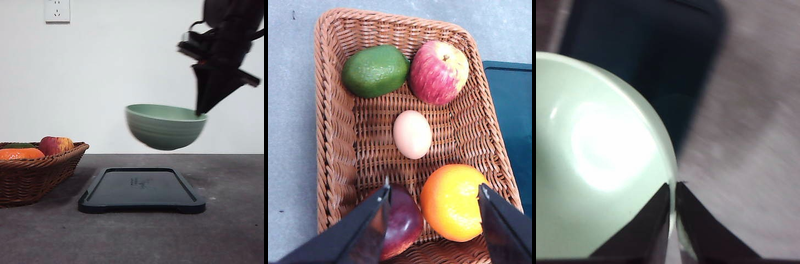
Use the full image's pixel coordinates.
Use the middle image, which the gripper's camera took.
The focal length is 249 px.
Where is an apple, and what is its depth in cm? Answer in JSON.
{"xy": [438, 72], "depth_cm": 28.3}
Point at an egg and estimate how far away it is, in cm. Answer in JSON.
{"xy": [412, 135], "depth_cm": 27.6}
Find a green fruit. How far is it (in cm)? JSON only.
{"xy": [376, 71], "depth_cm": 27.4}
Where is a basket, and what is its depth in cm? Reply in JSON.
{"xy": [334, 138], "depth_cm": 23.5}
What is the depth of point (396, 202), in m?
0.22
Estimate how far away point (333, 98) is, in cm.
25.0
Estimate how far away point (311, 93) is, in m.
0.30
